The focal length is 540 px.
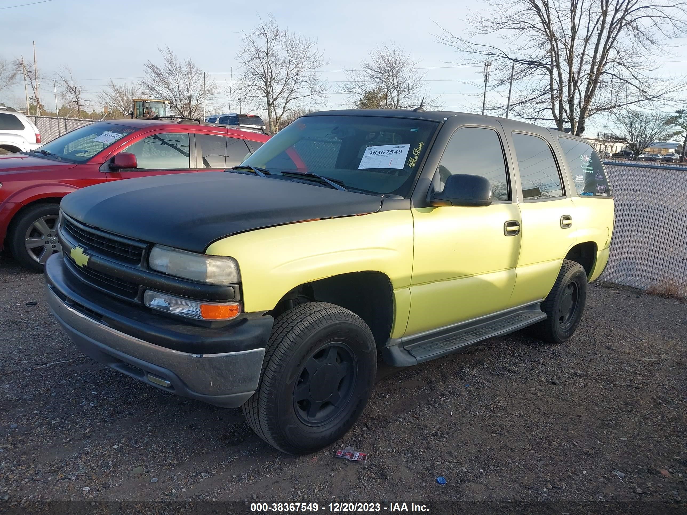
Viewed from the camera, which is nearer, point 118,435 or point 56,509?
point 56,509

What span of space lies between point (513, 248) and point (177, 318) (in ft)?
8.19

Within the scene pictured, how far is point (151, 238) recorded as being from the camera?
2.51 meters

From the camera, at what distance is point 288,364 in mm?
2629

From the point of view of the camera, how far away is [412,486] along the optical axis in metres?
2.75

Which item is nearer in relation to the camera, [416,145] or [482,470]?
[482,470]

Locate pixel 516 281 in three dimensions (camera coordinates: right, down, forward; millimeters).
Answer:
(1303, 182, 4090)

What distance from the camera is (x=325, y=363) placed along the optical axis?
9.56 feet

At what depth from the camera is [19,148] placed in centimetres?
1313

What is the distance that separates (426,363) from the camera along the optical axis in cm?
436

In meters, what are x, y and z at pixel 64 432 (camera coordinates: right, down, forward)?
(-1.53, 0.96, 2.97)

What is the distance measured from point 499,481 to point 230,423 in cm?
155

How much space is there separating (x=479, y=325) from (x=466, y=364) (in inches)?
22.6

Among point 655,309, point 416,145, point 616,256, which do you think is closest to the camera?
point 416,145

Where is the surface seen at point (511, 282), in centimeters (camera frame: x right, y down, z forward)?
(125, 18, 404)

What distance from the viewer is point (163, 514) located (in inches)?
95.0

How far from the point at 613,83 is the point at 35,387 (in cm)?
1223

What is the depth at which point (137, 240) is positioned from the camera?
259cm

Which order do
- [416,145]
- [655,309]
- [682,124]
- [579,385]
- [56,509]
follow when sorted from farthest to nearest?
[682,124], [655,309], [579,385], [416,145], [56,509]

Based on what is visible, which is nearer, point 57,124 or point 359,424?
point 359,424

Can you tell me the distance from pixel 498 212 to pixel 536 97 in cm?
998

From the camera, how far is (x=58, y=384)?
3.51 metres

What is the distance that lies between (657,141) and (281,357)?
4896cm
